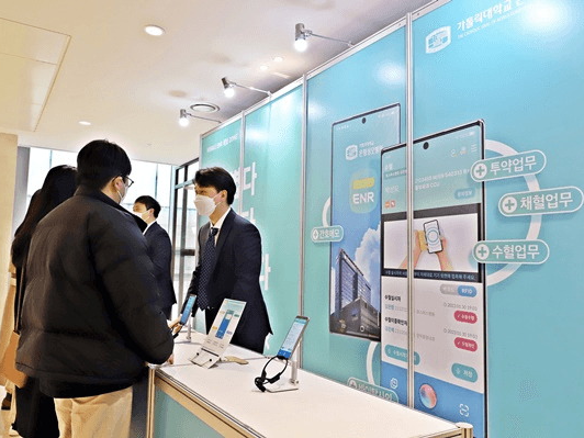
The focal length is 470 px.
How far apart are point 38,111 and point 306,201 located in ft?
12.5

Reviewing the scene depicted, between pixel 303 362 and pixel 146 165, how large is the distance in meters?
6.44

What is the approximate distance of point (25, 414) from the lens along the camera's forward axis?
2.36 m

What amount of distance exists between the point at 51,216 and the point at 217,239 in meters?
1.16

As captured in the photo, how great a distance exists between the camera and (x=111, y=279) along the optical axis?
5.25ft

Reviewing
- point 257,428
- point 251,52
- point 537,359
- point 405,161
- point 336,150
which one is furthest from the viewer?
point 251,52

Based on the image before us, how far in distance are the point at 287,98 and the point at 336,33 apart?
2.10 feet

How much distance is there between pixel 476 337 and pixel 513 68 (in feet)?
4.03

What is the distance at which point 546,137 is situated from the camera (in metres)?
1.94

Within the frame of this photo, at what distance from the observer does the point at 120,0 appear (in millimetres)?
3077

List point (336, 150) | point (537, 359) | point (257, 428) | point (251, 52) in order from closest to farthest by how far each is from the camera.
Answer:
point (257, 428) → point (537, 359) → point (336, 150) → point (251, 52)

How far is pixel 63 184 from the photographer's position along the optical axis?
98.8 inches

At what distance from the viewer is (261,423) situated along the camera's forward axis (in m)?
1.34

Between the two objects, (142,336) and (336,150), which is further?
(336,150)

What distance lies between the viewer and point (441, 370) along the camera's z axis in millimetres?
2301

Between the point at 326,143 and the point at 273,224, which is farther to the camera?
the point at 273,224

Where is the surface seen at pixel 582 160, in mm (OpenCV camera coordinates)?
(1127, -226, 1815)

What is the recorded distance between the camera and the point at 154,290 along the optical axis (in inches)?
66.2

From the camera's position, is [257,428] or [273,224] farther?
[273,224]

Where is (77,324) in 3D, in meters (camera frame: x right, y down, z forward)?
(-0.74, 0.36, 1.60)

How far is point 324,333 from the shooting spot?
3.20m

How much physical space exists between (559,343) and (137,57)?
3673mm

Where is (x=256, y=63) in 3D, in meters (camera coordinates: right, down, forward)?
(-0.31, -1.35, 4.04)
